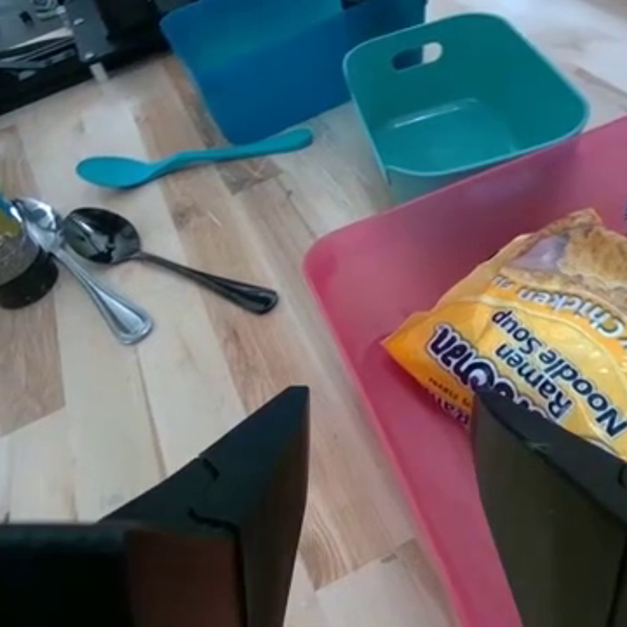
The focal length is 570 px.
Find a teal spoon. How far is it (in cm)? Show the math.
Pixel: (121, 173)
Edge pixels: (81, 176), (309, 145)
Size in pixels = sqrt((309 - 81)^2 + (176 - 145)^2) = 230 px
Physical size: about 17.1 cm
Depth = focal length * physical size / size in pixels = 570 * 17.1 / 230 = 42.4 cm
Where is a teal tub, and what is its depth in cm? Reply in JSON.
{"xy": [465, 110], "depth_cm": 39.0}
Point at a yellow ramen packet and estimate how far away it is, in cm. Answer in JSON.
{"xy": [593, 324], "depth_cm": 21.2}
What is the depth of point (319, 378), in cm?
27.9
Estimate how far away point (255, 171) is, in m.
0.403
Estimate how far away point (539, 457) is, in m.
0.076
